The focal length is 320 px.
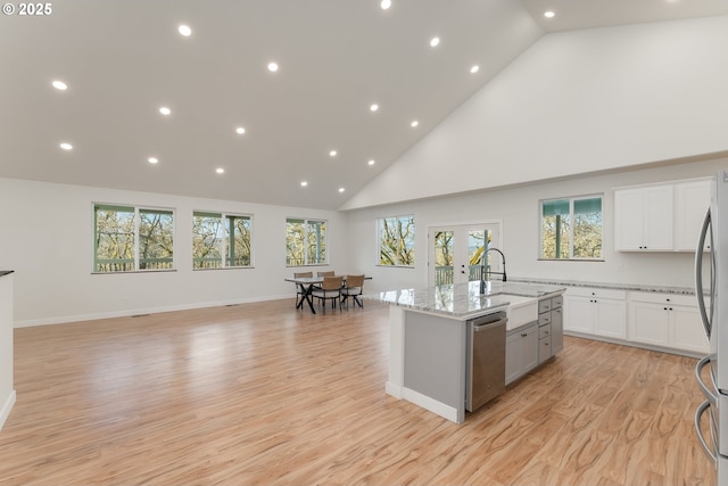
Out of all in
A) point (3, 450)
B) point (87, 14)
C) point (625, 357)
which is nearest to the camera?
point (3, 450)

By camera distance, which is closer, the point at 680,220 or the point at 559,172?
the point at 680,220

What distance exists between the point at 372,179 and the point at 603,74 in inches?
204

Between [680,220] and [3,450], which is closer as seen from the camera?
[3,450]

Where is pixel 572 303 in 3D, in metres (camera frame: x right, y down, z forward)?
(3.31, 0.96, 5.12)

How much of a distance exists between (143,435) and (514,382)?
11.0 ft

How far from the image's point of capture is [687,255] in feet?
14.9

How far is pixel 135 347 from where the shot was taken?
458 cm

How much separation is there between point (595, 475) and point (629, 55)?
211 inches

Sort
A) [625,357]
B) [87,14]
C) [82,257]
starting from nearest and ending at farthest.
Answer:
1. [87,14]
2. [625,357]
3. [82,257]

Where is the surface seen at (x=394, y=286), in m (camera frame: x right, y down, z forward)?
(0.84, 1.21, 9.04)

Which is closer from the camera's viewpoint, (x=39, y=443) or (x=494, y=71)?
(x=39, y=443)

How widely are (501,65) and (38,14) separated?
6337 millimetres

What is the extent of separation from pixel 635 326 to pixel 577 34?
4459 millimetres

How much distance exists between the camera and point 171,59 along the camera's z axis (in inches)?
161

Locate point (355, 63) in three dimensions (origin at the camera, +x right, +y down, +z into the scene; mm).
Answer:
(-128, -2706, 4859)

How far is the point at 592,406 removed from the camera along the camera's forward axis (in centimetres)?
288

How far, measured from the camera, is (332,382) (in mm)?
3393

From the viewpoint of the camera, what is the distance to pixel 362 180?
339 inches

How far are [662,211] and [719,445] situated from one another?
167 inches

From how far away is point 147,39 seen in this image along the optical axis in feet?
12.3

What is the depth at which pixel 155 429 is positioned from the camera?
2.51 metres

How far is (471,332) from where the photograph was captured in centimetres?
260
